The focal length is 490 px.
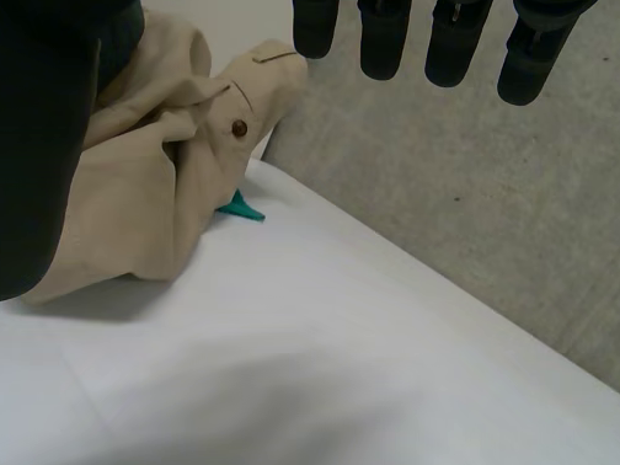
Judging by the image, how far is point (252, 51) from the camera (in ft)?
1.65

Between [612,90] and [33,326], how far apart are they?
62.1 centimetres

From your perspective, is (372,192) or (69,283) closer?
(69,283)

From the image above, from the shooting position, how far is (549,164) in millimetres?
603

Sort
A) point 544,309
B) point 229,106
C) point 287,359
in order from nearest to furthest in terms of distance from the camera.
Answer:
point 287,359, point 229,106, point 544,309

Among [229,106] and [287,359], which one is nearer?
[287,359]

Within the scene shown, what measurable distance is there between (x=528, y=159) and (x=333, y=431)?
19.64 inches

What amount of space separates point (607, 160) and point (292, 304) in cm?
43.0

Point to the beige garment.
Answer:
(137, 193)

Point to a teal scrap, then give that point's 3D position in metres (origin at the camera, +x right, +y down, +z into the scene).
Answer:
(238, 209), at (-0.074, -0.023, 0.497)

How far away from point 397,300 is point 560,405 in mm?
167

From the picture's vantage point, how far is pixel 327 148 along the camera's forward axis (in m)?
0.81

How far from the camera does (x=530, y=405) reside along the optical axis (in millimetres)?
389

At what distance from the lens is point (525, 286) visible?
61.4 cm

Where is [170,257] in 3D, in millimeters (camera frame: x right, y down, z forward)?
(-82, 15, 281)

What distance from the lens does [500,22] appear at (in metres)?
0.65

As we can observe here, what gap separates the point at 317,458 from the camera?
215 mm

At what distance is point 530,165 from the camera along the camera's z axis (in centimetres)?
61.6

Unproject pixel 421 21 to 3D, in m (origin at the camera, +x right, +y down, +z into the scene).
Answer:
(0.161, -0.306, 0.720)
